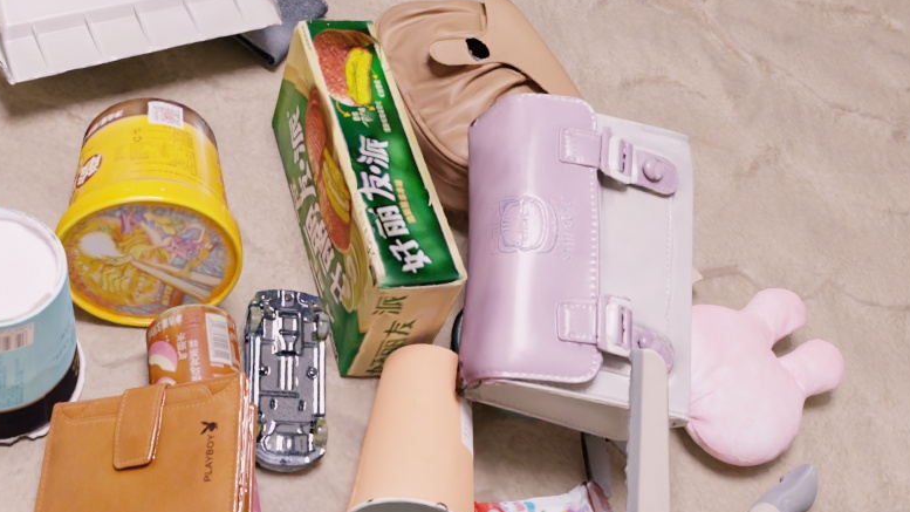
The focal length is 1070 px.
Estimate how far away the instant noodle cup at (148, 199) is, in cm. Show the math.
Edges: (145, 98), (145, 326)
Physical span ≈ 15.1 cm
Span in pixels = 326 - 98 = 228 px
Depth = focal length · physical span / span in pixels = 1070 · 15.1 / 228 = 70.9 cm
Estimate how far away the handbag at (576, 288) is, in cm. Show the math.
Edges: (574, 98), (576, 431)
Physical span ≈ 21.6 cm
Span in pixels = √((576 - 574)² + (431 - 98)²) = 333 px
Depth = focal length · physical span / span in pixels = 1070 · 21.6 / 333 = 69.4 cm
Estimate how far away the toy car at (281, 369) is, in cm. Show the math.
Edges: (286, 290), (286, 473)
Physical span ≈ 11.8 cm
Span in pixels = 473 - 290 = 183 px
Depth = focal length · physical span / span in pixels = 1070 · 11.8 / 183 = 69.0 cm
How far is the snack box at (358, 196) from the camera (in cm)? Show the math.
Edges: (317, 19), (409, 345)
Physical span ≈ 23.9 cm
Span in pixels = √((409 - 317)² + (345 - 19)²) = 339 px
Depth = focal length · physical span / span in pixels = 1070 · 23.9 / 339 = 75.4 cm
